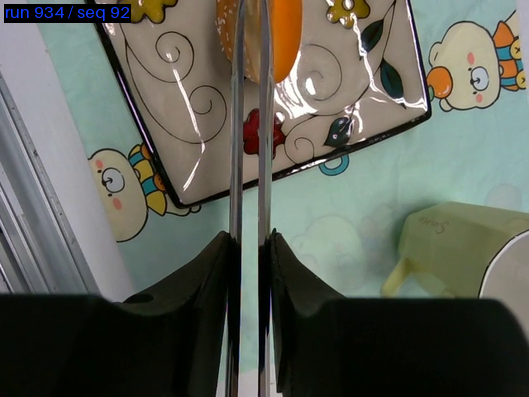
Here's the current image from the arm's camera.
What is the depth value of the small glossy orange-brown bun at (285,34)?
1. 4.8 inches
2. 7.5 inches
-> 2.
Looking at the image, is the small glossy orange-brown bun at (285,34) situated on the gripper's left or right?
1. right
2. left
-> 1.
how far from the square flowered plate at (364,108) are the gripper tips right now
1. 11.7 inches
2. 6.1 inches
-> 2.
